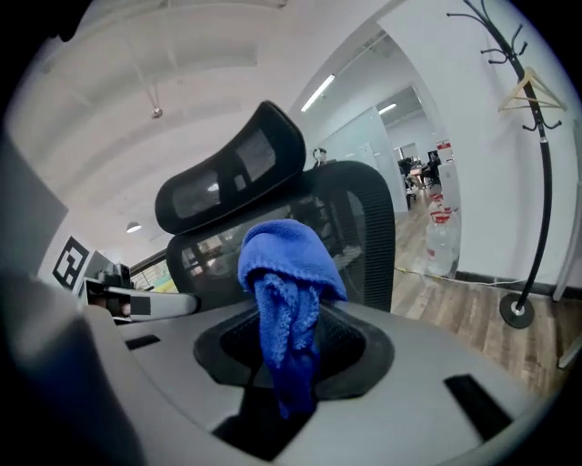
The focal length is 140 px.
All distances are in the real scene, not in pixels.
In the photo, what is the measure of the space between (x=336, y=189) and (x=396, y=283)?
4.521ft

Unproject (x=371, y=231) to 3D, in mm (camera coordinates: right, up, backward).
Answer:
(111, 0, -182)

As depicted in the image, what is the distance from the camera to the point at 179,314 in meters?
0.113

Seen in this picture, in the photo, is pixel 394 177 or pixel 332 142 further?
pixel 332 142

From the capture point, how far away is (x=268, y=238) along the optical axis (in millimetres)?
102

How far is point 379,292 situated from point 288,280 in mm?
176

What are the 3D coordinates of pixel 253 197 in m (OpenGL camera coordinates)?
(-0.069, 0.057, -0.220)

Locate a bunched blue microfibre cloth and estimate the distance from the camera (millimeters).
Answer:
[284, 274], 81 millimeters

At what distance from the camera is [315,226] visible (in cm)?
21.5

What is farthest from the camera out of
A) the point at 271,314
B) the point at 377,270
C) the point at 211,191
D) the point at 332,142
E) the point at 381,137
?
the point at 332,142

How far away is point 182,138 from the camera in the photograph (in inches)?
99.16

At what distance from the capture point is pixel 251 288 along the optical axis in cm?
8.5

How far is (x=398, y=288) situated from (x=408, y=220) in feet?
5.951

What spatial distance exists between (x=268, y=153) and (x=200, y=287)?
0.343 m

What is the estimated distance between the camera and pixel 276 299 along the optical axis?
0.246 feet

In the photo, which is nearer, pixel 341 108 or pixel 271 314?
pixel 271 314

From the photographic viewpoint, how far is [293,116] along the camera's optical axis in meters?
1.719

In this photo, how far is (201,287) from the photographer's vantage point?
29.4cm
